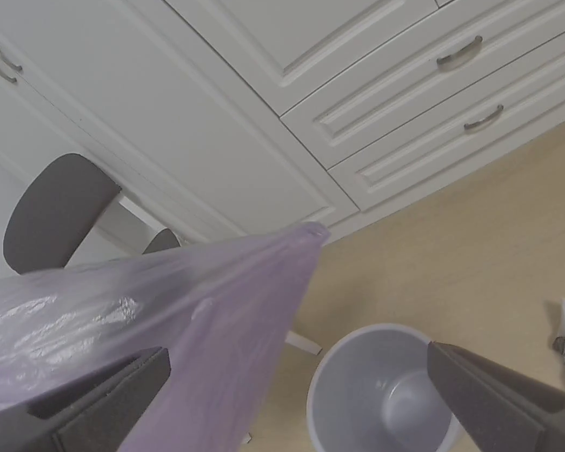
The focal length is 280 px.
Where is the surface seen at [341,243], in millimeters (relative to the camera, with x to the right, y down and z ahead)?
(192, 57, 892)

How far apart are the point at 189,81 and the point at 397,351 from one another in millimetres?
657

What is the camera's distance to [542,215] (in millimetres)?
484

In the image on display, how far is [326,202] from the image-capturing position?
770 millimetres

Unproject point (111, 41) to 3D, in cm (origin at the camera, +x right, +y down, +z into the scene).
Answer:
(-36.1, -37.8, 45.9)

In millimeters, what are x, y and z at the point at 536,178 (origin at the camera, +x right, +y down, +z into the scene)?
(623, -110, 530)

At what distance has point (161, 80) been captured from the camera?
0.529 metres

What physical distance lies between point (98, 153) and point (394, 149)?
0.777m

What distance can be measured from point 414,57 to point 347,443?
2.322 feet

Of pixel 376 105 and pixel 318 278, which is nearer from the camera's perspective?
pixel 376 105

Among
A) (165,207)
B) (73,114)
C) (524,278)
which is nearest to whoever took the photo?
(524,278)

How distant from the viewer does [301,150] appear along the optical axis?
2.129ft

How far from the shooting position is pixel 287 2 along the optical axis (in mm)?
415

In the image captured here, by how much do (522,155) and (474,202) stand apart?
19.3 cm

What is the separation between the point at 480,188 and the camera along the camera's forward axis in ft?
2.082

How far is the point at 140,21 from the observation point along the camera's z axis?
0.434m

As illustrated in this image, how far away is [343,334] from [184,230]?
575 millimetres

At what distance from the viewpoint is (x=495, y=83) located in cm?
47.6

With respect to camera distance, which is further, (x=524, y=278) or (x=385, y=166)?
(x=385, y=166)

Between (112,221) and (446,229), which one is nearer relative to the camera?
(446,229)

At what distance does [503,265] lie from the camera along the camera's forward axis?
504mm

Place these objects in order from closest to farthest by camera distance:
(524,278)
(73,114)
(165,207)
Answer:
(524,278)
(73,114)
(165,207)

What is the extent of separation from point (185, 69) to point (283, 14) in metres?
0.226
